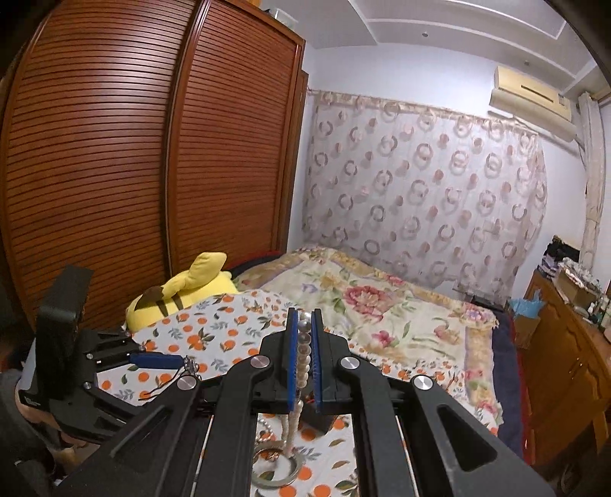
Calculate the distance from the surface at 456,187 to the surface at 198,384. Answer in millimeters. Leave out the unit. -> 2101
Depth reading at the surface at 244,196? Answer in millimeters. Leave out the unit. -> 1134
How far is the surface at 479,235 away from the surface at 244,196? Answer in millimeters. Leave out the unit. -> 1826
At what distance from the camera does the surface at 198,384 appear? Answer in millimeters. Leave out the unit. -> 64
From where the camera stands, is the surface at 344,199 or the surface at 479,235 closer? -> surface at 479,235
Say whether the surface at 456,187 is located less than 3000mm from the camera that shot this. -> yes
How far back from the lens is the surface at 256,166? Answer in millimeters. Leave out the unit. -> 1131
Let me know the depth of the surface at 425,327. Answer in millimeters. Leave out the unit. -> 968
